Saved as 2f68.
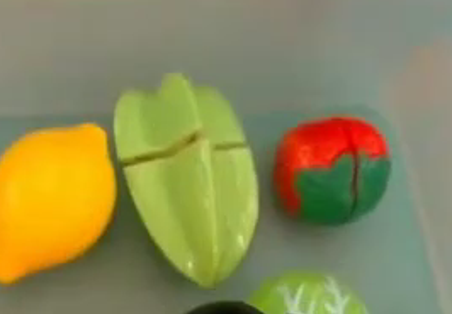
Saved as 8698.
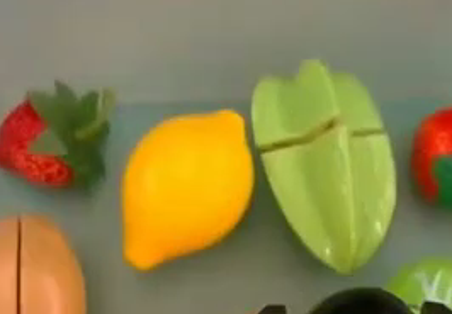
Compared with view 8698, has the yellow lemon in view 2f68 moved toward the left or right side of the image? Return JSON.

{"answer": "left"}

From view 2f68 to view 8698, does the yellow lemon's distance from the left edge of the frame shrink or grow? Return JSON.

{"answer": "grow"}

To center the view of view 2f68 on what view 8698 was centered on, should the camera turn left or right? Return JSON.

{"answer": "left"}

